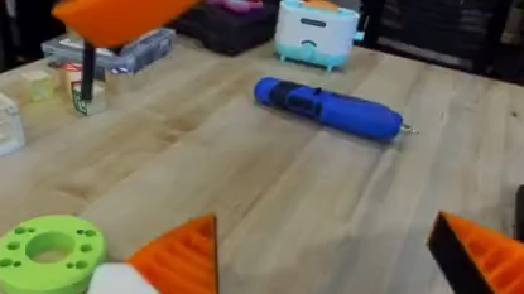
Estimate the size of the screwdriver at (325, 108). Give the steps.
True size ≈ 23.2 cm
Edge pixels: (254, 91), (416, 131)
Size in pixels = sqrt((416 - 254)^2 + (131 - 91)^2) = 167 px
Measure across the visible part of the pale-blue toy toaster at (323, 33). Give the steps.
True size ≈ 12.4 cm
Edge pixels: (278, 24), (351, 40)
Size in pixels = sqrt((351 - 278)^2 + (40 - 24)^2) = 75 px
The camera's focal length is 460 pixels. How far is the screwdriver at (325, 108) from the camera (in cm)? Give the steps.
Distance = focal length * true size / size in pixels = 460 * 23.2 / 167 = 63.9 cm
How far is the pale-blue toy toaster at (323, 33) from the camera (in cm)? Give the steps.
Distance = focal length * true size / size in pixels = 460 * 12.4 / 75 = 76.1 cm
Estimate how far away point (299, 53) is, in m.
0.792
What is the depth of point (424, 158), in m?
0.580
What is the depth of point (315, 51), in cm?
77.9
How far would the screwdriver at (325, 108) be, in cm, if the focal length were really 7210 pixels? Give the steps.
Distance = focal length * true size / size in pixels = 7210 * 23.2 / 167 = 1001.6 cm
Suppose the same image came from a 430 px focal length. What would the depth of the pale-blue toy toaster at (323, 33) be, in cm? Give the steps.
Distance = focal length * true size / size in pixels = 430 * 12.4 / 75 = 71.1 cm
